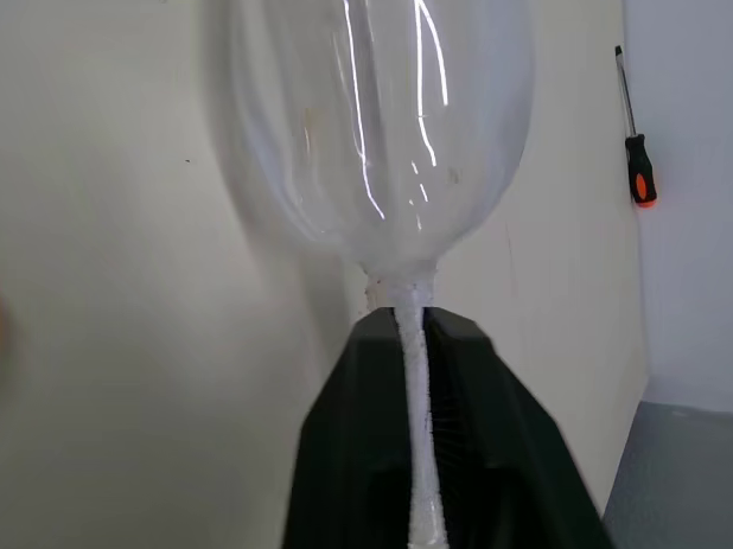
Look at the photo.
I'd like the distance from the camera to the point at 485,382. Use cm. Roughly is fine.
7 cm
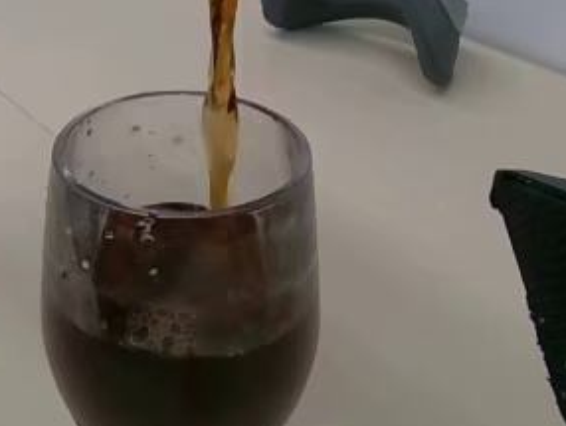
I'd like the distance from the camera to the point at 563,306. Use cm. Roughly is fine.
10 cm
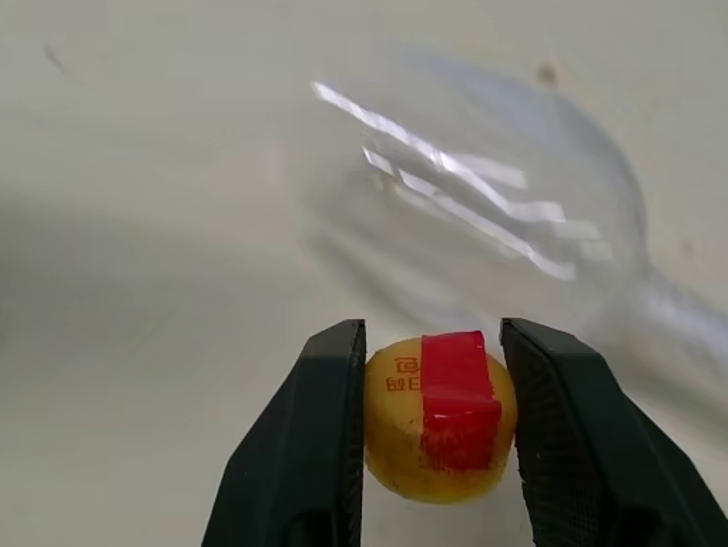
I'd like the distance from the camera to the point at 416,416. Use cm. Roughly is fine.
8 cm
